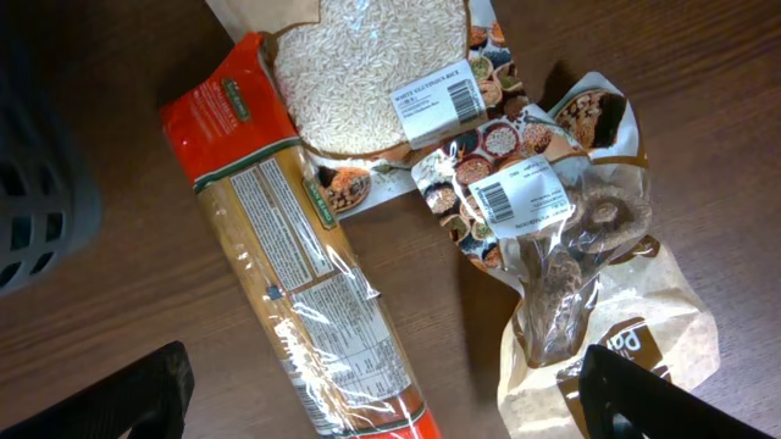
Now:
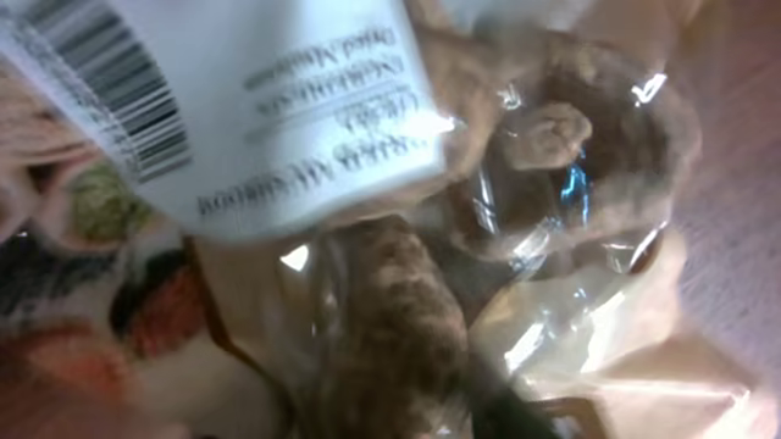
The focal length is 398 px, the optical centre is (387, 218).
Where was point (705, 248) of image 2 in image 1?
[685, 276]
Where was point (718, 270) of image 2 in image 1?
[692, 289]
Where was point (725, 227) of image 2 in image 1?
[696, 268]
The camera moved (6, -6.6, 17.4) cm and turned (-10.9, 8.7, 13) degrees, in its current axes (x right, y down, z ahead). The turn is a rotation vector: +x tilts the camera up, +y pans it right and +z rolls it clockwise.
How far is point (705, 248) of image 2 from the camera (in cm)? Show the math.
Match in image 1: (685, 276)
Lens distortion: small
Without the rotation = (685, 276) rotated by (10.9, -8.7, -13) degrees = (598, 143)
Shift in x = 598 - 705 = -107 px
Pixels from centre = 598 - 387 = 211 px
Depth = (focal length * move right - pixels from centre * move ahead) / shift = (398 * 6 - 211 * 17.4) / (-107) = (2388 - 3671.4) / (-107) = -1283.4 / (-107) = 12.0 cm
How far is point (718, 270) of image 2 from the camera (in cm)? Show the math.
Match in image 1: (692, 289)
Lens distortion: small
Without the rotation = (692, 289) rotated by (10.9, -8.7, -13) degrees = (605, 153)
Shift in y = 153 - 270 = -117 px
Pixels from centre = 153 - 218 = -65 px
Depth = (focal length * move down - pixels from centre * move ahead) / shift = (398 * (-6.6) - (-65) * 17.4) / (-117) = (-2626.8 - (-1131)) / (-117) = -1495.8 / (-117) = 12.8 cm
